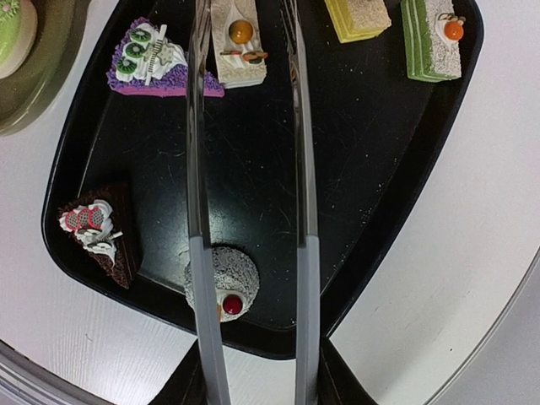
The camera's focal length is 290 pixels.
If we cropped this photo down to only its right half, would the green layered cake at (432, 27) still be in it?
yes
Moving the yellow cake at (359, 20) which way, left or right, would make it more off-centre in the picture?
right
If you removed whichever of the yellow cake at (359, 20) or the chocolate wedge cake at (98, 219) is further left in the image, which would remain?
the yellow cake
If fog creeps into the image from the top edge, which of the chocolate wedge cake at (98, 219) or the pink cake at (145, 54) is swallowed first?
the pink cake
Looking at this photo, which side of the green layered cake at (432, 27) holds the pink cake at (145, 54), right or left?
left
